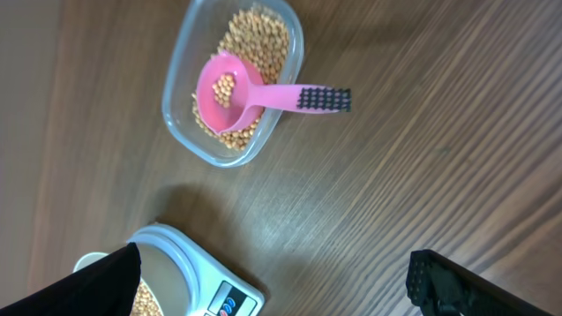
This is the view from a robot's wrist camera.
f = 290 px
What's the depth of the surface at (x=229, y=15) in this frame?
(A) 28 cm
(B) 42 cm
A
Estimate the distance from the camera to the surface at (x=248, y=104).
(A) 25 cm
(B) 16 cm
A
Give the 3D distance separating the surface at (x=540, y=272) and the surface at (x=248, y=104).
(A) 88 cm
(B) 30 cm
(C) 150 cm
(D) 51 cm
B
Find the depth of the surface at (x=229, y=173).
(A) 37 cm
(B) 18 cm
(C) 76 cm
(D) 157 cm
A
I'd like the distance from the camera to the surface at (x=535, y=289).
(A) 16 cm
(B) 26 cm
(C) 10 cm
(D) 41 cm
B
